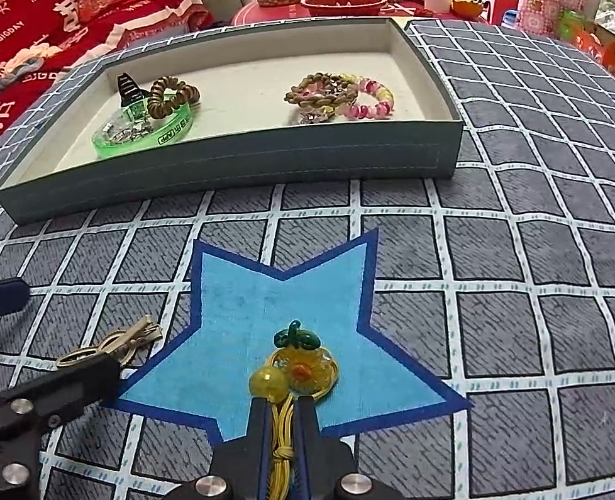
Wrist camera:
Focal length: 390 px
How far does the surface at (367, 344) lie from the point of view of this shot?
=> It's roughly 139 millimeters from the lens.
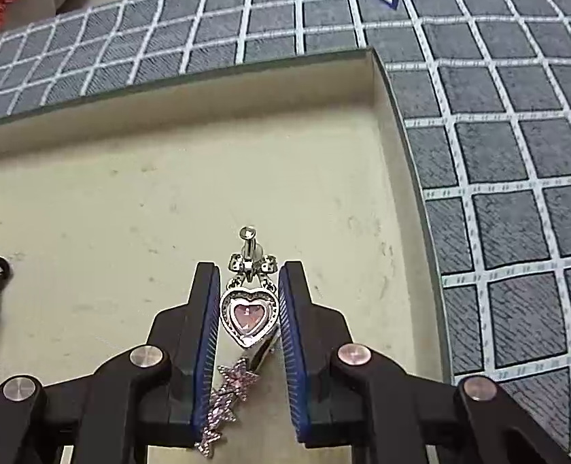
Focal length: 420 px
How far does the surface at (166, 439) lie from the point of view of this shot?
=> It's roughly 65 millimeters from the lens.
